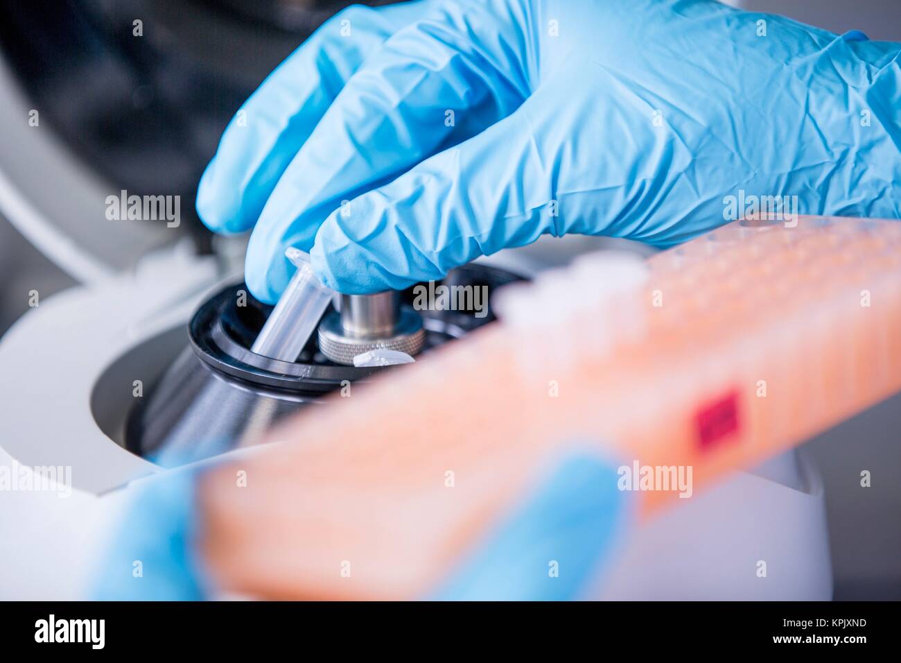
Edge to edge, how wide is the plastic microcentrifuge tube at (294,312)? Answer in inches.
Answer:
My estimate is 0.4in.
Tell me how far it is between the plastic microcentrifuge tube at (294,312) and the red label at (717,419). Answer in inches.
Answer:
My estimate is 4.7in.
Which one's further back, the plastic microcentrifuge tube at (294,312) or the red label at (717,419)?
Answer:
Farther: the plastic microcentrifuge tube
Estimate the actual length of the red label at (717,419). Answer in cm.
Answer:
Probably 1.2cm.
